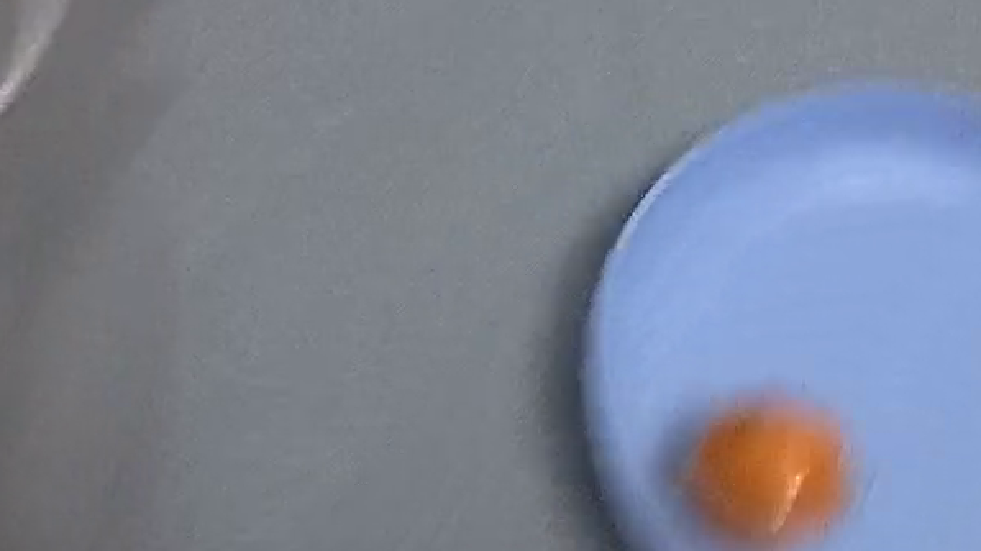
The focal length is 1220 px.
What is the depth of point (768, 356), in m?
0.33
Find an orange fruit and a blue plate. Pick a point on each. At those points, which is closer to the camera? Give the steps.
Orange fruit: pixel (770, 466), depth ≈ 28.9 cm
Blue plate: pixel (924, 266), depth ≈ 35.4 cm
Depths: 28.9 < 35.4
Closer: orange fruit
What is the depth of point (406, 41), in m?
0.39
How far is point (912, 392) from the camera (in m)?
0.33
